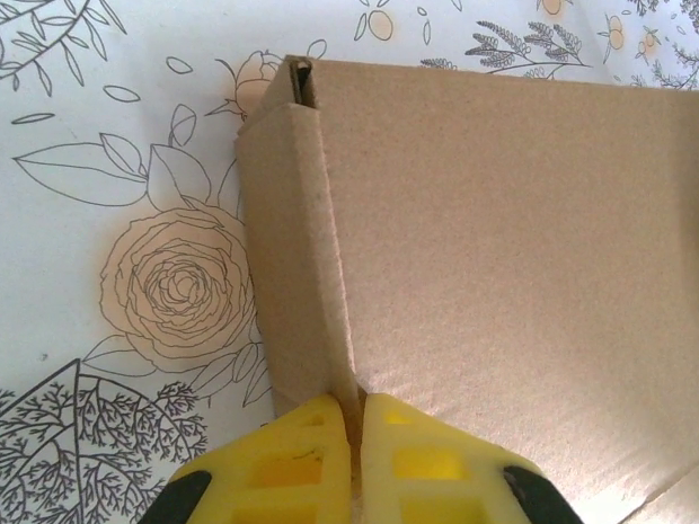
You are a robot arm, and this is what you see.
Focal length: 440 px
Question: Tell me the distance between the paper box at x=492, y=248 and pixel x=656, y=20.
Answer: 19.8cm

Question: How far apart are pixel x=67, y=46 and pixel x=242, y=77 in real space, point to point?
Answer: 4.0cm

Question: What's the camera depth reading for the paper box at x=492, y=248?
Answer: 11.4cm

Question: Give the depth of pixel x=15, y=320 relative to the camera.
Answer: 9.4cm

